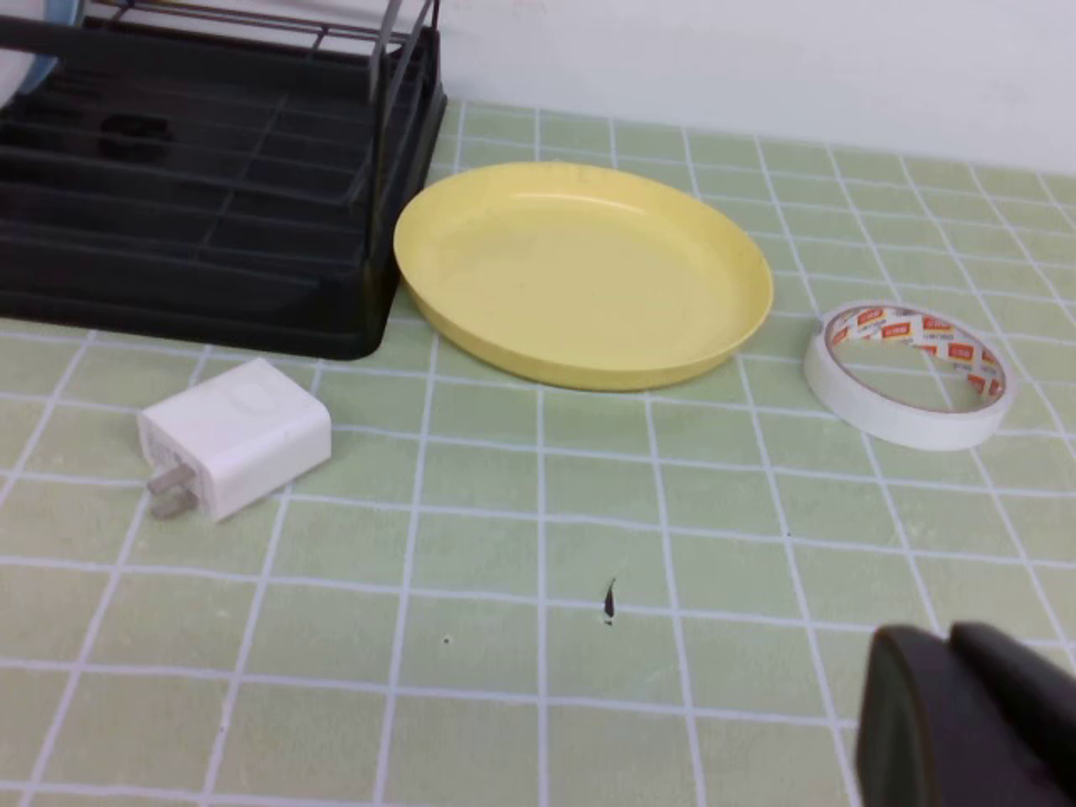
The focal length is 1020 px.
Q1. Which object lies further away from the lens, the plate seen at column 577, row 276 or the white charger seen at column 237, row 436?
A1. The plate.

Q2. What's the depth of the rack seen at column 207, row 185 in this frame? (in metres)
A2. 0.522 metres.

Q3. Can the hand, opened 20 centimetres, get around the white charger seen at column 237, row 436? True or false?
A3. True.

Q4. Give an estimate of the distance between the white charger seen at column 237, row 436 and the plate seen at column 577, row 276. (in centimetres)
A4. 23.5 centimetres.

